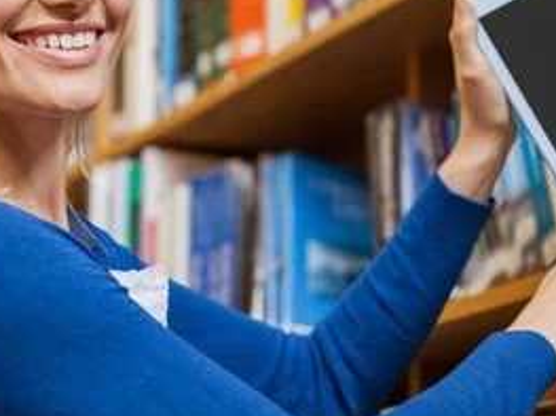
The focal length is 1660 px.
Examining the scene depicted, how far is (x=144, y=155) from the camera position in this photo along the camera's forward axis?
2543mm

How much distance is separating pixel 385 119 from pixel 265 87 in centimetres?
26

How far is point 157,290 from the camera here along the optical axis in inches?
58.3

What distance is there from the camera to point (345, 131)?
2.51 meters

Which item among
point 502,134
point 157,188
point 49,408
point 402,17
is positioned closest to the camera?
point 49,408

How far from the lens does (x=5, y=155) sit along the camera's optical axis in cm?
144

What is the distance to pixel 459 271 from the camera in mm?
1643

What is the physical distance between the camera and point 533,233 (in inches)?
68.6

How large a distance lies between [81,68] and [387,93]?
966mm

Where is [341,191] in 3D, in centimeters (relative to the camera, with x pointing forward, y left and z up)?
(226, -9, 2)

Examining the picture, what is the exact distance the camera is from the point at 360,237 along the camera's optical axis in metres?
2.26

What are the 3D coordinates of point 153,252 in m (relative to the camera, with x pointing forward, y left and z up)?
(2.52, 0.19, -0.07)

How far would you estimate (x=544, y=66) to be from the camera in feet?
4.95

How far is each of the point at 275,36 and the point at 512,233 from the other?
23.7 inches

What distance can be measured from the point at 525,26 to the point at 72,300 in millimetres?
552

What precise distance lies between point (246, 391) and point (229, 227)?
44.4 inches

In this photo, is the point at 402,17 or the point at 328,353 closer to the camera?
the point at 328,353

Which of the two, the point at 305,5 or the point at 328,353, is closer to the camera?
the point at 328,353

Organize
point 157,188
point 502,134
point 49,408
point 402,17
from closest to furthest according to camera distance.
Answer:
1. point 49,408
2. point 502,134
3. point 402,17
4. point 157,188

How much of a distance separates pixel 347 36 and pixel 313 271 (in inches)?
12.8

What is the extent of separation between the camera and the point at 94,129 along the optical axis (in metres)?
2.78

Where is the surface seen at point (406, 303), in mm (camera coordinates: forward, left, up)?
(1639, -127, -94)
